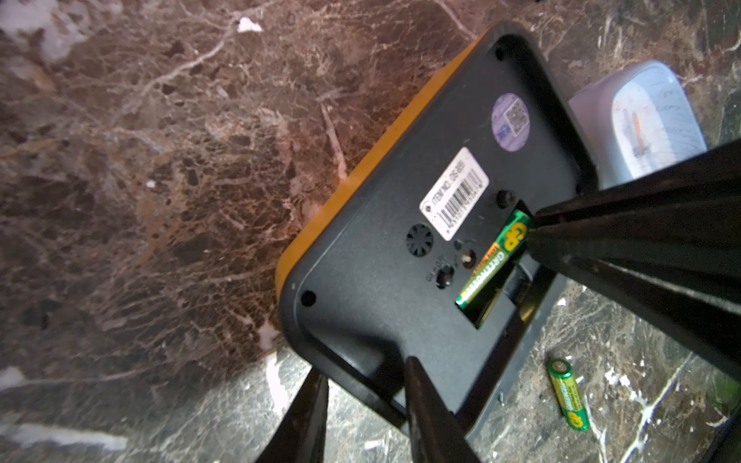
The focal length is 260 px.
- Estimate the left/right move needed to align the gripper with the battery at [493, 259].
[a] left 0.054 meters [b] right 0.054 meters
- b
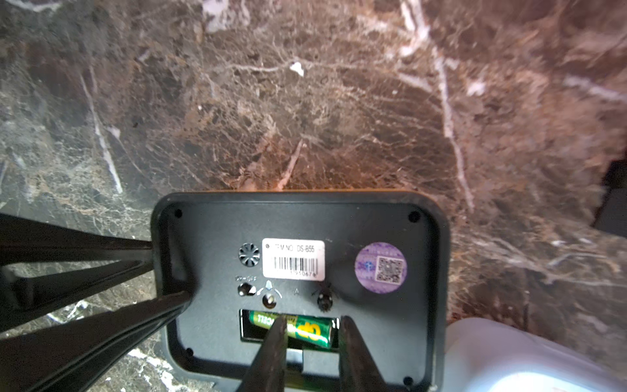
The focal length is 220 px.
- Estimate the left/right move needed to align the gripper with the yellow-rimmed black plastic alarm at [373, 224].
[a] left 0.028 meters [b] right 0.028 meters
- b
